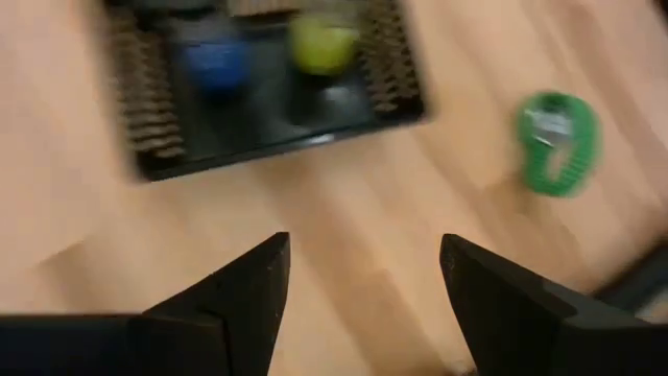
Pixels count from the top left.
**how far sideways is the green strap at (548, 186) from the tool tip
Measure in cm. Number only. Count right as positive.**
+13.4

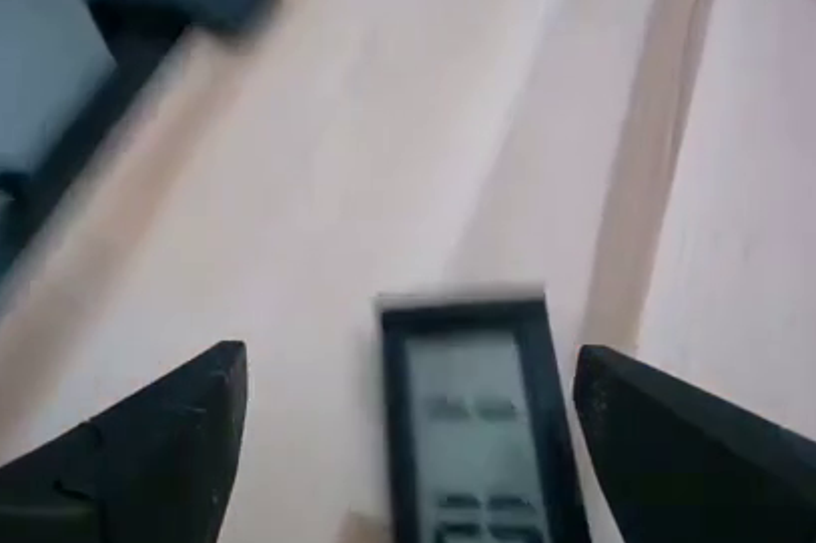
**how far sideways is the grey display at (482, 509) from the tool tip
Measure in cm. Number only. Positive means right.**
+1.2

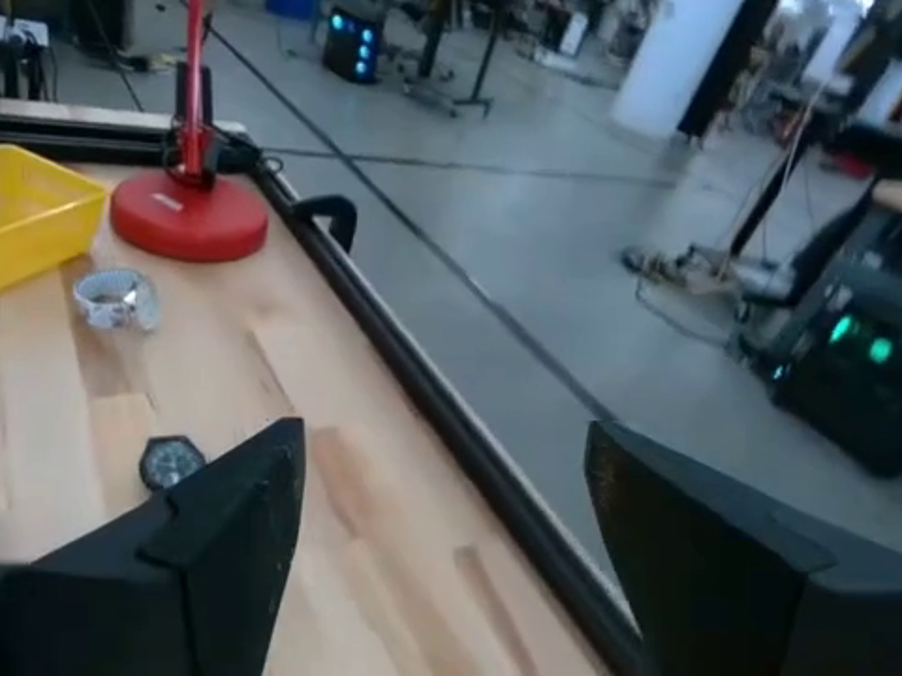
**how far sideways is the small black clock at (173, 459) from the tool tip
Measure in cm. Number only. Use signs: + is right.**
-13.5

